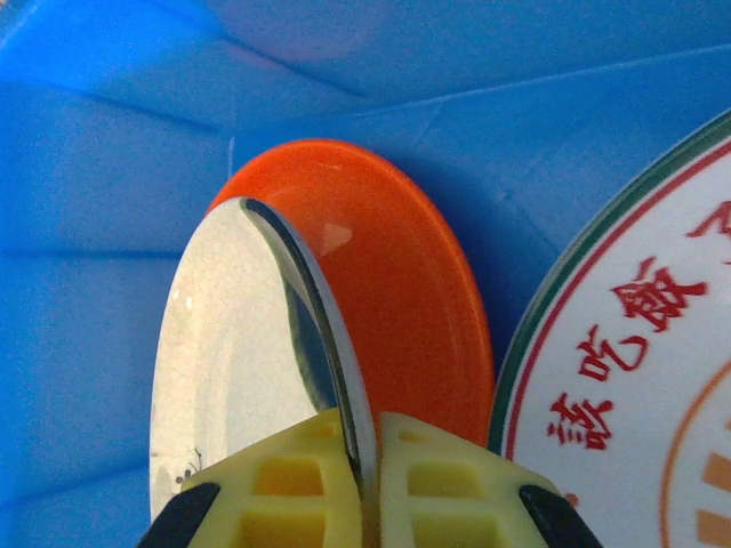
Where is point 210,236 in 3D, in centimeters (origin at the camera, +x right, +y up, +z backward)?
(-4.9, 1.2, -14.3)

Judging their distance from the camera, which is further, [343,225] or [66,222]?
[66,222]

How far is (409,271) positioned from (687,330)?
6.7 centimetres

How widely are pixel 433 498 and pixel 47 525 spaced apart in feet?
0.618

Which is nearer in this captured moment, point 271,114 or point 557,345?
point 557,345

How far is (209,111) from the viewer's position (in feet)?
0.558

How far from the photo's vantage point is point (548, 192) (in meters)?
0.117

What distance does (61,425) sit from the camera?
0.174 m

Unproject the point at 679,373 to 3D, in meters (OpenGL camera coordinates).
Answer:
(0.066, -0.021, -0.093)

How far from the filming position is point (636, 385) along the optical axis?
0.097 metres

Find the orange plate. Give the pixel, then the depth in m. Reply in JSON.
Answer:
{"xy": [400, 309], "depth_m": 0.134}

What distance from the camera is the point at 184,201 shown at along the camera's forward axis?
0.197 m

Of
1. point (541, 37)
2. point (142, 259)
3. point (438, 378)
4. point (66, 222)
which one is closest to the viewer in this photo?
point (541, 37)

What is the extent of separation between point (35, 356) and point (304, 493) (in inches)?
5.86

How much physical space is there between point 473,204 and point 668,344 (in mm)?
61

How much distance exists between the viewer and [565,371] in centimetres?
10.2

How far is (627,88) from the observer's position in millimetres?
104

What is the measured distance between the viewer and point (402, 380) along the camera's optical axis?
133 millimetres
